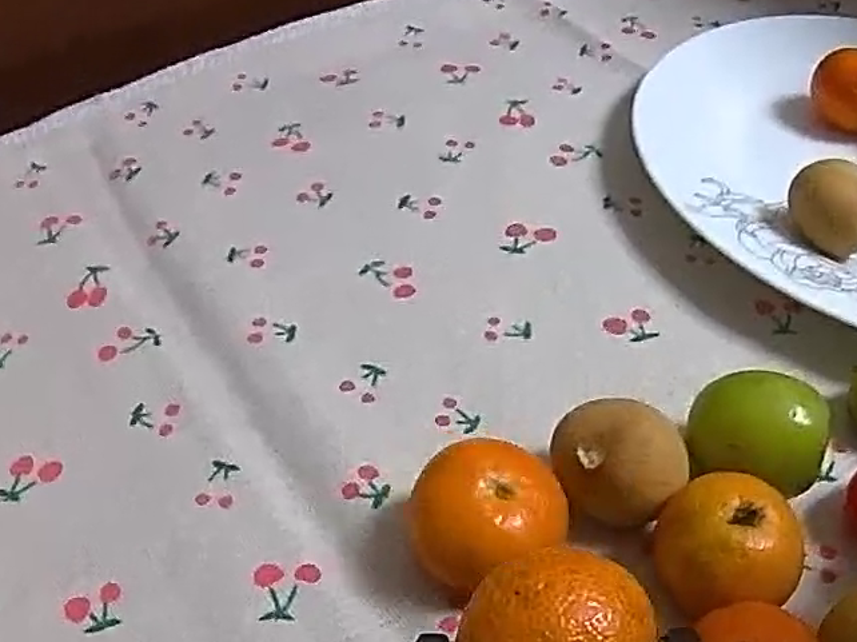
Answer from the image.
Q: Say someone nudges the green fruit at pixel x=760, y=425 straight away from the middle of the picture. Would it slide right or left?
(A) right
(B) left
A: A
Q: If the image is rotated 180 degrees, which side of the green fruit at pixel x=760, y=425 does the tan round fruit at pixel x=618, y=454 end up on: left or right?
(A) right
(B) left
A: A
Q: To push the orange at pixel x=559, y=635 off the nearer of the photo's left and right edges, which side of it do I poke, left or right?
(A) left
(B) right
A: A
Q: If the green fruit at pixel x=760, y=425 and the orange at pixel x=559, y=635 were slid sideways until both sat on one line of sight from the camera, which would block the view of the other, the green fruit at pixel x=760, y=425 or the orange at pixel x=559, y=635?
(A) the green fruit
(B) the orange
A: B
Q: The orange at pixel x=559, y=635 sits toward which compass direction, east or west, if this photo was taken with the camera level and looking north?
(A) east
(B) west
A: A
